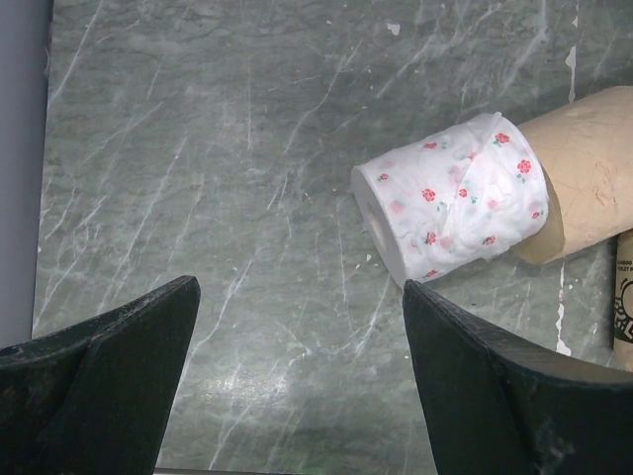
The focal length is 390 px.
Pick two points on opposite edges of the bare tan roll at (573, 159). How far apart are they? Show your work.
True size ≈ 11.9 cm
Opposite edges: (573, 103), (573, 252)
Apparent size = 252 - 103 = 149 px
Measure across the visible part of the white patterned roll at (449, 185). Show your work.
True size ≈ 9.8 cm
Opposite edges: (430, 137), (478, 257)
Apparent size = sqrt((478 - 430)^2 + (257 - 137)^2) = 129 px
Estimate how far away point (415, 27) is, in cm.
37.1
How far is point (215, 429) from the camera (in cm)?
36.4
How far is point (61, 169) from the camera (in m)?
0.36
